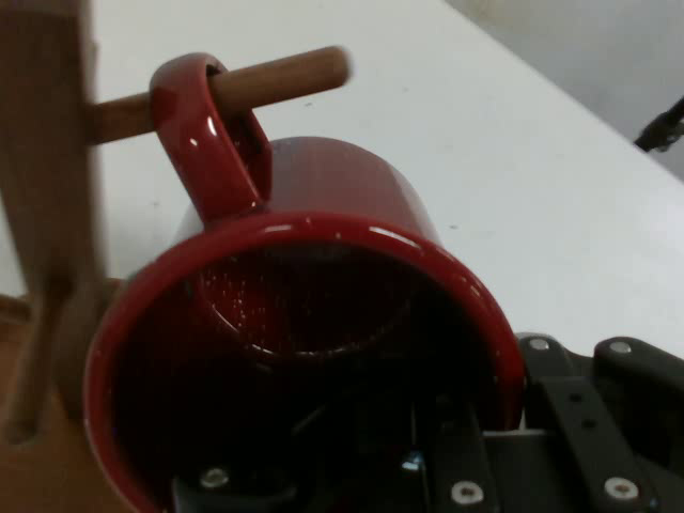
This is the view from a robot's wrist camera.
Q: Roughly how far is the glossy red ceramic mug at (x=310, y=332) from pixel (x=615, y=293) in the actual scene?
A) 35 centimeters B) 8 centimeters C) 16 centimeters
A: A
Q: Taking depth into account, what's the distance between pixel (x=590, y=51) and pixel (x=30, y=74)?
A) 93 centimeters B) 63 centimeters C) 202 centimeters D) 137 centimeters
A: A
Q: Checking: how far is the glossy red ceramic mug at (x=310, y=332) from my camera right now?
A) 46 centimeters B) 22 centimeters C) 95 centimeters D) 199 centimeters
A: B
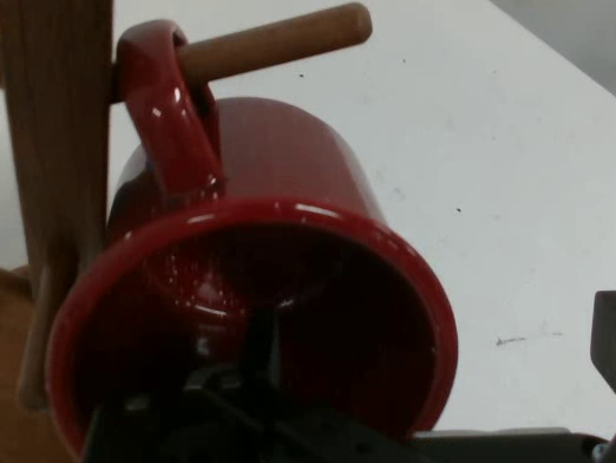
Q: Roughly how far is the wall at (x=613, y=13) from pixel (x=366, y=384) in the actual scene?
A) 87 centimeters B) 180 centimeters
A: A
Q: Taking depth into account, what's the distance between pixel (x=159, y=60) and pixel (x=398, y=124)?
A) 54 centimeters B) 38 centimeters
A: B
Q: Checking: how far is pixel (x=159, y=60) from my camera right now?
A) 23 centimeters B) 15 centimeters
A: B
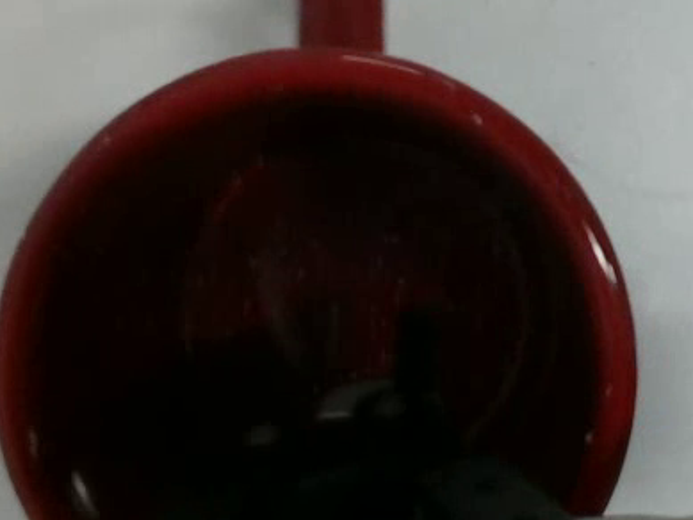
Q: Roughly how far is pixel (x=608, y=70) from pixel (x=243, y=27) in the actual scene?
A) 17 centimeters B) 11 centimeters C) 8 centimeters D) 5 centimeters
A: C
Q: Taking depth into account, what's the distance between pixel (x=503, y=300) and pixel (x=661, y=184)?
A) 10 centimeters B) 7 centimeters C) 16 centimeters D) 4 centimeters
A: D
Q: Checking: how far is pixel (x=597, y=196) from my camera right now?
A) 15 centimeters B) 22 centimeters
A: B
